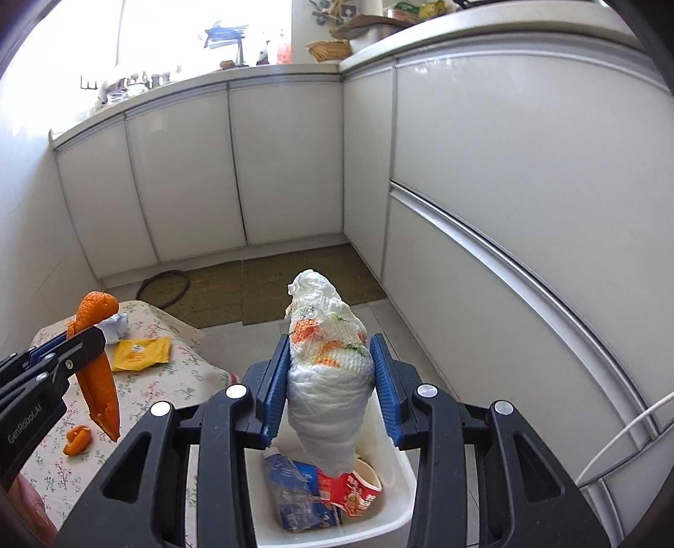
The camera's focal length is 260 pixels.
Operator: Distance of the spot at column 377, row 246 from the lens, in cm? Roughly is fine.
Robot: It's about 77 centimeters away.
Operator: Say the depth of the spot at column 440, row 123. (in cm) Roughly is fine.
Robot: The camera is 37 centimeters from the spot at column 440, row 123.
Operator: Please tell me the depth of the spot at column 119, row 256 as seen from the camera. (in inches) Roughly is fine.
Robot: I'd say 33 inches.
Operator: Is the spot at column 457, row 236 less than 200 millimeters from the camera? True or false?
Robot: False
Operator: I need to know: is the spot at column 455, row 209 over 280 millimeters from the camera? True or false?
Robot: True
